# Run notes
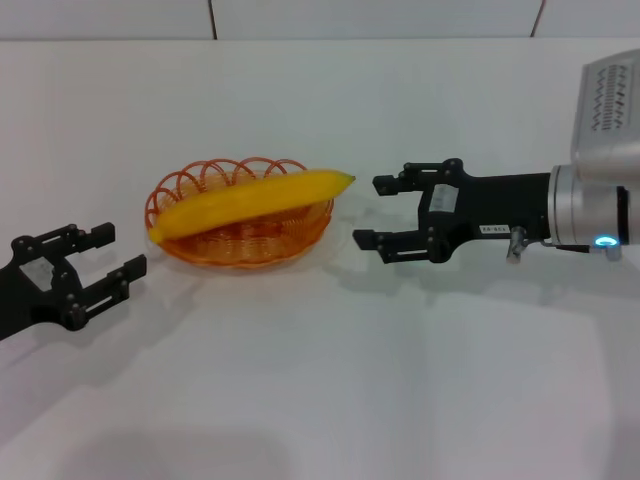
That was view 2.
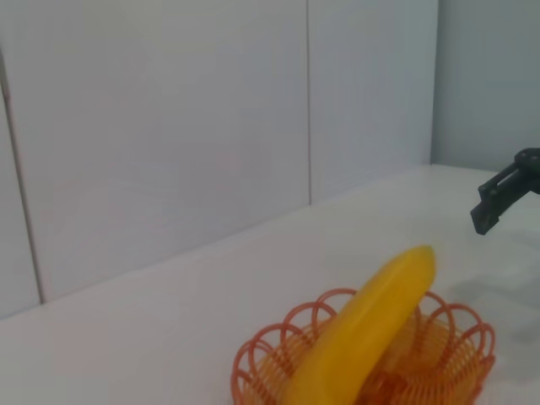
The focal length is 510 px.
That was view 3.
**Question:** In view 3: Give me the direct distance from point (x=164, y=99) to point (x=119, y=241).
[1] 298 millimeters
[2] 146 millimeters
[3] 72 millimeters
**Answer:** 2

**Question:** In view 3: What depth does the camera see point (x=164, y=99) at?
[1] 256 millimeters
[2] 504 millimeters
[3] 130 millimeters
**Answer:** 2

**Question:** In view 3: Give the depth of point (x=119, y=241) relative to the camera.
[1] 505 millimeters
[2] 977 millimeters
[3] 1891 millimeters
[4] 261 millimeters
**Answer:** 1

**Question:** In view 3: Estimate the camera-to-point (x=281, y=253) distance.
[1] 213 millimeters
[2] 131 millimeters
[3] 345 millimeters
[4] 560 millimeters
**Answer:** 4

